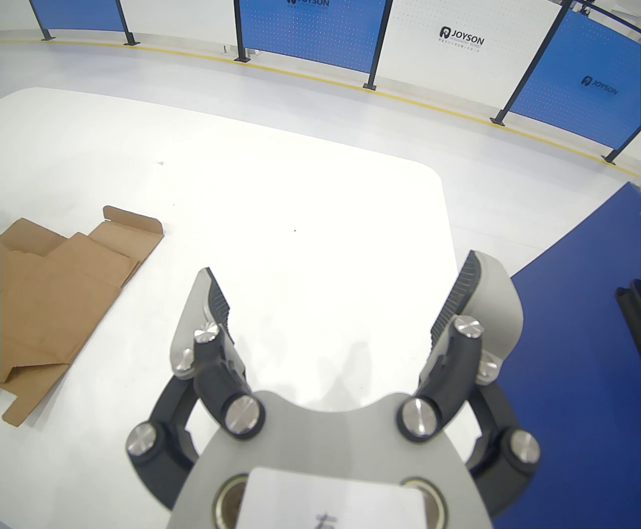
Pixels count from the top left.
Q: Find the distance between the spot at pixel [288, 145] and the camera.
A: 0.465 m from the camera.
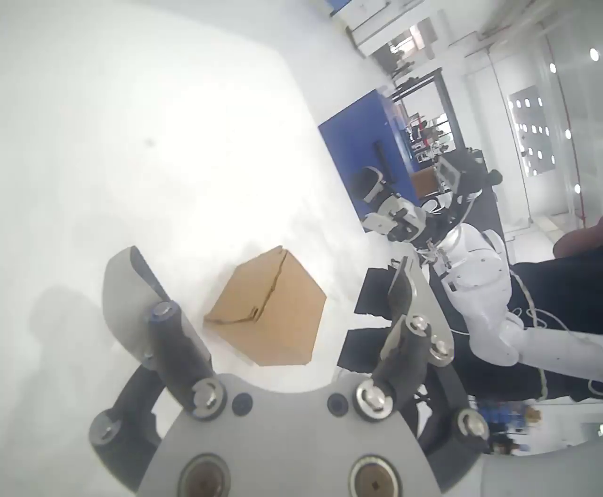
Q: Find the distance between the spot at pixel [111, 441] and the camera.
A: 0.057 m from the camera.
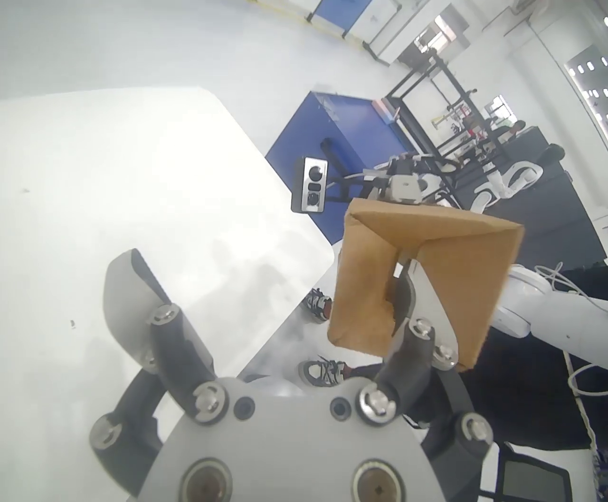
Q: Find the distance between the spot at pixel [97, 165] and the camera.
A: 0.370 m from the camera.
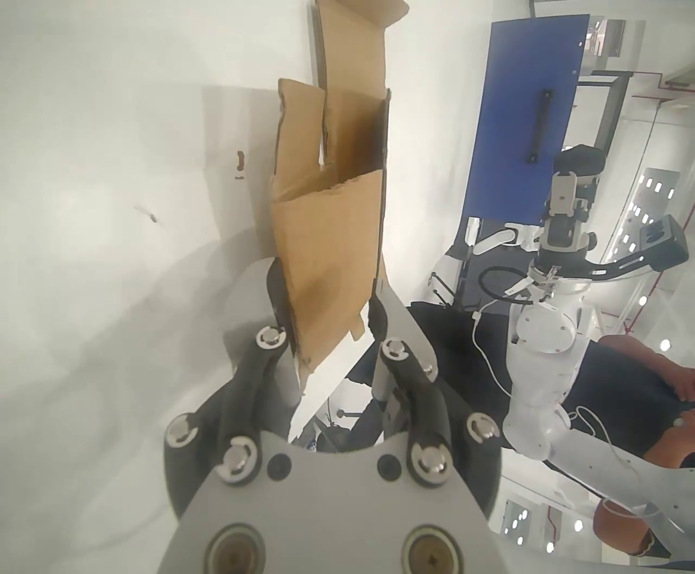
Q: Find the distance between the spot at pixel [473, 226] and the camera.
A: 2.988 m from the camera.
